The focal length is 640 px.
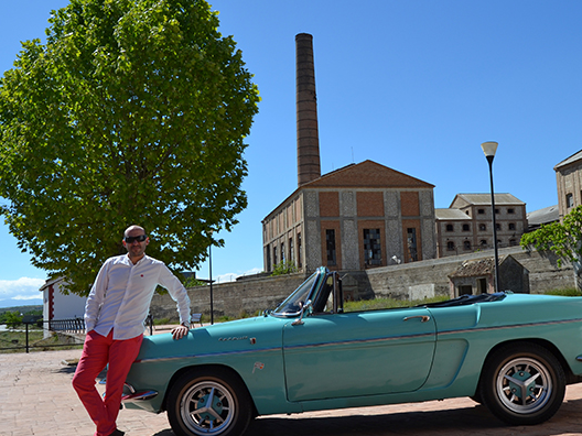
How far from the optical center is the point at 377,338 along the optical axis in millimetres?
5150

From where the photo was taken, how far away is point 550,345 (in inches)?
209

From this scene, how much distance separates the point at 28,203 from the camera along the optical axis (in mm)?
14446

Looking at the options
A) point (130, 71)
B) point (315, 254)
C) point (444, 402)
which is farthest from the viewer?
point (315, 254)

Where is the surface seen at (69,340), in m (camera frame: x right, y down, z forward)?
(-11.02, 6.16, 33.45)

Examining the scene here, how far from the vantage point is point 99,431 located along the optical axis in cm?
505

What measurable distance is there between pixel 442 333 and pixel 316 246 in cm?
5180

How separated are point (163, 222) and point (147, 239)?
30.5 ft

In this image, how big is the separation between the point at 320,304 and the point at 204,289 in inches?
1901

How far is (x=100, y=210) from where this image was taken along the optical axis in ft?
47.7

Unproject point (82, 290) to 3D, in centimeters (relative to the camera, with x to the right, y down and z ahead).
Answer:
(-491, 171, 1575)

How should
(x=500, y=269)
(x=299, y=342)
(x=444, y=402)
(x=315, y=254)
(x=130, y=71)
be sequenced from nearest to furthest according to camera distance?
1. (x=299, y=342)
2. (x=444, y=402)
3. (x=130, y=71)
4. (x=500, y=269)
5. (x=315, y=254)

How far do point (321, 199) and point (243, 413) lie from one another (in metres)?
52.5

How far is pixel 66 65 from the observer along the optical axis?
14.5 meters

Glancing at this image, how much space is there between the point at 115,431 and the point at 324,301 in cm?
192

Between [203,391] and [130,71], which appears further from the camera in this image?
[130,71]

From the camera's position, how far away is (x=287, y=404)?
514cm

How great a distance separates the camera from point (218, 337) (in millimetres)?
5242

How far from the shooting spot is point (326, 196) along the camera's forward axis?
5761 centimetres

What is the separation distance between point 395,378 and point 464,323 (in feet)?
2.40

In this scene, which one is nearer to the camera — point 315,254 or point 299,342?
point 299,342

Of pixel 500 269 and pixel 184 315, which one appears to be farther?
pixel 500 269

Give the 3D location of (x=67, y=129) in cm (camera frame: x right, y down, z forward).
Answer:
(-471, -188, 1412)
